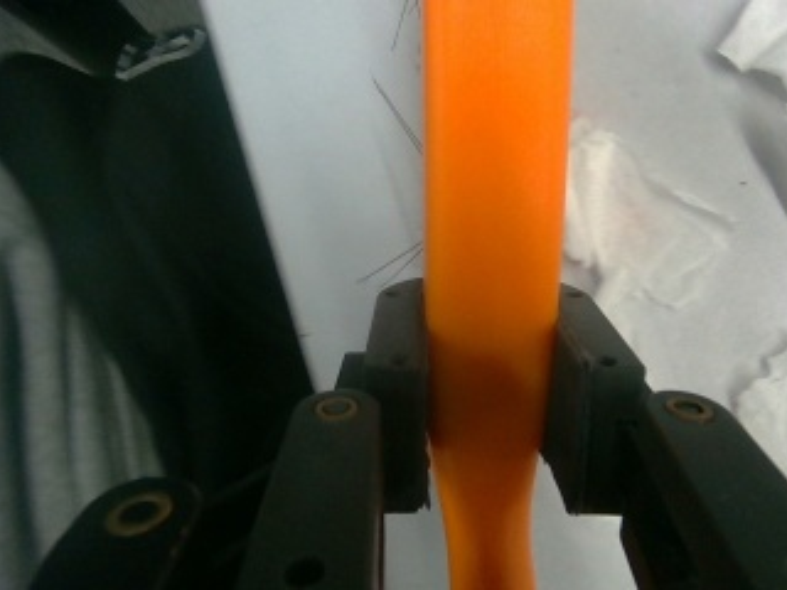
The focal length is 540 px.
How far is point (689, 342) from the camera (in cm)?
15.3
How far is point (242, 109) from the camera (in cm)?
18.3
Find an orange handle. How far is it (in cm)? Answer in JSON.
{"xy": [495, 47], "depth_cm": 7.6}
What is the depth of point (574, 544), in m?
0.160
